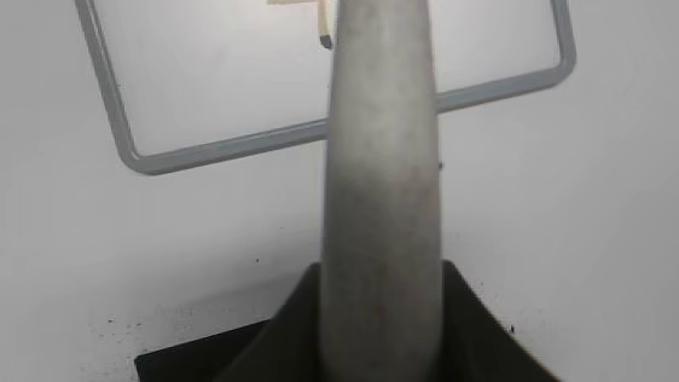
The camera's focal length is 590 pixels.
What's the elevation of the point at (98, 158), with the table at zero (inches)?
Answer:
0 in
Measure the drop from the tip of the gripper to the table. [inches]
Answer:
7 in
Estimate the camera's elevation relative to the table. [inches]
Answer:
12 in
